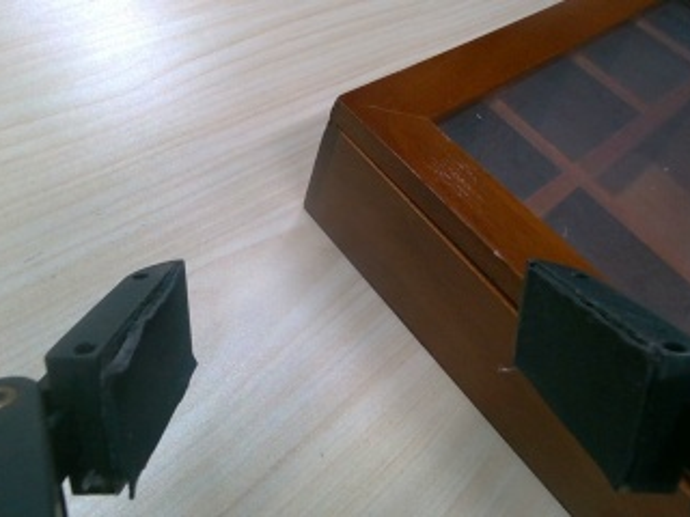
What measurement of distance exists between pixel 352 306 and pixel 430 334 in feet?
0.103

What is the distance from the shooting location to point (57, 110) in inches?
7.78

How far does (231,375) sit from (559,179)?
14.3cm

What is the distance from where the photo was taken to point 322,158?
182mm

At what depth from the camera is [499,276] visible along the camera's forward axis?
0.142 meters

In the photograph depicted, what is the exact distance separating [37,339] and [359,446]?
0.378ft

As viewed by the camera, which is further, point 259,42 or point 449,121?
point 259,42

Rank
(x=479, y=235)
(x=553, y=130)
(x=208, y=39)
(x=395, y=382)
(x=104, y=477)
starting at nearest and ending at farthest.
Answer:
(x=104, y=477)
(x=479, y=235)
(x=395, y=382)
(x=553, y=130)
(x=208, y=39)

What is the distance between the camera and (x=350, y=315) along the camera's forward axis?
0.607 ft

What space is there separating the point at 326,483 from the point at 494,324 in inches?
2.97

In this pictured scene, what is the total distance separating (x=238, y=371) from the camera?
0.163 metres

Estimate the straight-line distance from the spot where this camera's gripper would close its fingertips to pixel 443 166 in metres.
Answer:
0.067

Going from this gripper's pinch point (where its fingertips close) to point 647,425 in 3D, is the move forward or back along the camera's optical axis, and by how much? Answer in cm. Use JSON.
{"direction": "back", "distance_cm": 4.6}

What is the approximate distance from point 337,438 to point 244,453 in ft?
0.104

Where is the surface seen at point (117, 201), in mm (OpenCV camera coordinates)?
(-93, -23, 184)

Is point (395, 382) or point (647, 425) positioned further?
point (395, 382)

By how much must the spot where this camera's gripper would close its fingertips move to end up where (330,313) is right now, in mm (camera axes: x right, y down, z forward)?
(-6, 14, 69)

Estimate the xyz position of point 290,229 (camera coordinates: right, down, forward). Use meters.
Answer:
(-0.024, -0.012, 0.198)

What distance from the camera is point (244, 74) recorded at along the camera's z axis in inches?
9.37

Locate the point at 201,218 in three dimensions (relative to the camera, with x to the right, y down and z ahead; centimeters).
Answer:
(-5.9, -1.6, 18.9)

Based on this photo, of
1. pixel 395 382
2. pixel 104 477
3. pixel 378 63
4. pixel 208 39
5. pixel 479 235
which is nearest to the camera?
pixel 104 477

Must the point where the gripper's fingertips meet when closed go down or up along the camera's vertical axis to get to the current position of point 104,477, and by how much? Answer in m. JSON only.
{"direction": "down", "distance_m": 0.024}

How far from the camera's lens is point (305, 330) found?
0.580 feet

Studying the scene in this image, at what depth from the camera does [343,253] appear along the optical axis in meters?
0.198

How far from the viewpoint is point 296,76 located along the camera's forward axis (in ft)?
0.811

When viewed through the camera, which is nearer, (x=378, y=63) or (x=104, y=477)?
(x=104, y=477)
